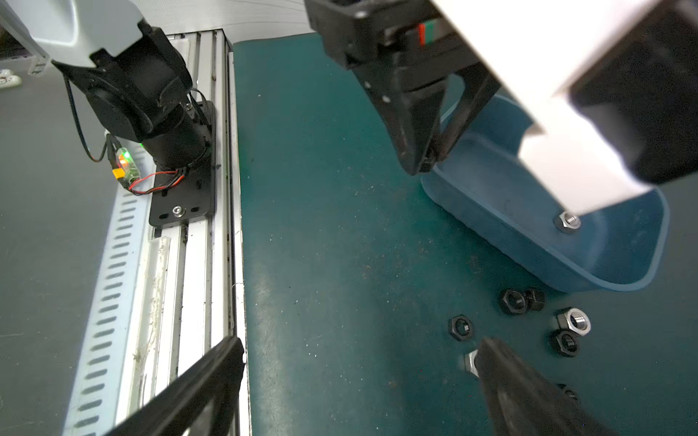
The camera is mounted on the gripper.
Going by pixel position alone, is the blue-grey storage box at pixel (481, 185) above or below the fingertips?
Above

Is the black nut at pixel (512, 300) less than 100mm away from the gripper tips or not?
No

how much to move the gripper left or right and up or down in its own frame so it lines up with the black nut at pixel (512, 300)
Right: 171mm; down: 112mm

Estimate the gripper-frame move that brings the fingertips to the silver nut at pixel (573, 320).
Right: 232mm; down: 126mm; forward: 126mm

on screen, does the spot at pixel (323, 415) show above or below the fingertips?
Below

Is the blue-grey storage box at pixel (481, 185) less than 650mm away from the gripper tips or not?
Yes

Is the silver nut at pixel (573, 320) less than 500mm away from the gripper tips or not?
Yes

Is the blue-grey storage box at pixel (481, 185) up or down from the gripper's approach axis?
Down

